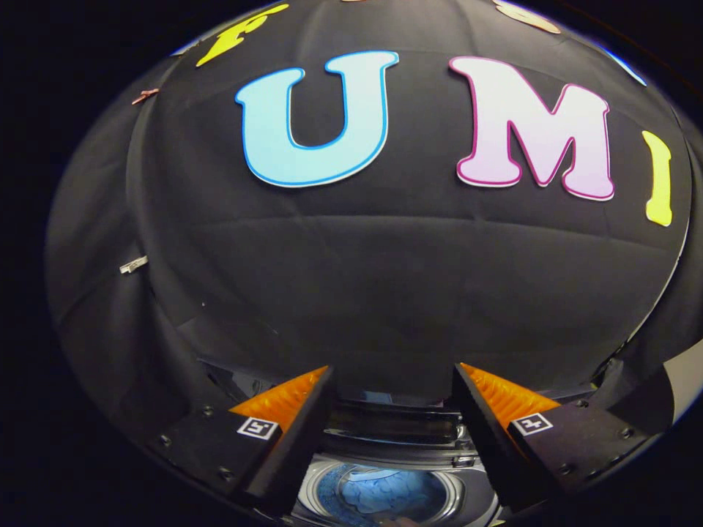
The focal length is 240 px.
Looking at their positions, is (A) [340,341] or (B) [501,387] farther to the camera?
(A) [340,341]

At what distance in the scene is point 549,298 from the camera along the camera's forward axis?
1.270 feet

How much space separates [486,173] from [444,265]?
0.203 meters

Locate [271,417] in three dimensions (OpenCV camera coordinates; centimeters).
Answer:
(-4.0, 7.7, 8.2)

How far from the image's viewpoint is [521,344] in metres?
0.456

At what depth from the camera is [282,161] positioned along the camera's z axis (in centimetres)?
38.7

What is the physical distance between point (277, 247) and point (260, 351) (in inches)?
16.58

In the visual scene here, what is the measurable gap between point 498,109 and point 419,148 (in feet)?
0.546

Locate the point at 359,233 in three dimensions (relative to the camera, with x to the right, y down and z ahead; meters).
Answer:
(0.014, -0.060, 0.421)

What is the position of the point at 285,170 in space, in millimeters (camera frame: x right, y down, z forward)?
(-126, -191, 394)

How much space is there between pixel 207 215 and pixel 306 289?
0.308 metres

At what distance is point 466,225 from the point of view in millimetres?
372

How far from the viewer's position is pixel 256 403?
9.3 centimetres

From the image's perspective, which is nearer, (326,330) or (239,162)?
(239,162)

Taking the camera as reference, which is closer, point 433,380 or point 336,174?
point 336,174

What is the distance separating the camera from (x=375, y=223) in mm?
407

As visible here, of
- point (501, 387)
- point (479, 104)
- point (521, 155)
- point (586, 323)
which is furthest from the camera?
point (586, 323)

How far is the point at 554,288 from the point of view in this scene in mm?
373

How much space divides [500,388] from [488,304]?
39.7 centimetres

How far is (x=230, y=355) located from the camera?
715 mm

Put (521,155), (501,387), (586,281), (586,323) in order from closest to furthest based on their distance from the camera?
(501,387) < (521,155) < (586,281) < (586,323)

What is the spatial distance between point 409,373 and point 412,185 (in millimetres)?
537

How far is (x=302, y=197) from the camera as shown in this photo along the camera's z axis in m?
0.413
